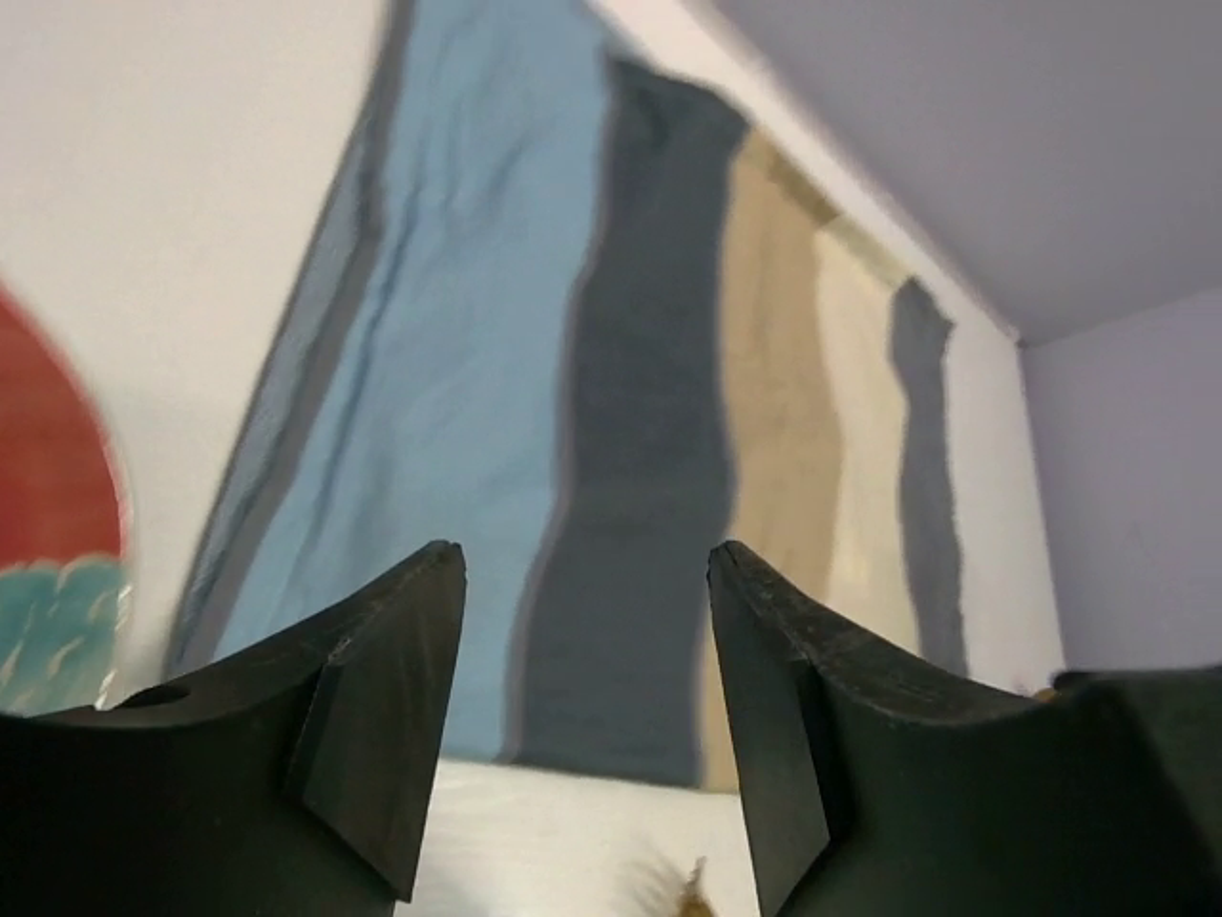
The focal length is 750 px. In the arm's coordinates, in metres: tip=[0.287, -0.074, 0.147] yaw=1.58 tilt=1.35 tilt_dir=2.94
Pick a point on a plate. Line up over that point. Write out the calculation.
Plate: pixel (65, 591)
Spot straight below the gripper: (315, 633)
Error right in the image: about -0.072 m
Error up in the image: about 0.000 m
Image right, in the arm's axes = (cos(yaw), sin(yaw)) = (cos(1.58), sin(1.58)) = (-0.009, 1.000)
Image up, in the arm's axes = (-sin(yaw), cos(yaw)) = (-1.000, -0.009)
Move = error right * image right + error up * image up = -0.072 * (-0.009, 1.000) + 0.000 * (-1.000, -0.009) = (0.001, -0.072) m
Goal = tip + move = (0.287, -0.074) + (0.001, -0.072) = (0.288, -0.146) m
Length of the move = sqrt(0.001^2 + (-0.072)^2) = 0.072 m
Lined up before moving (within 0.02 m)? 0.072 >= 0.02, so no
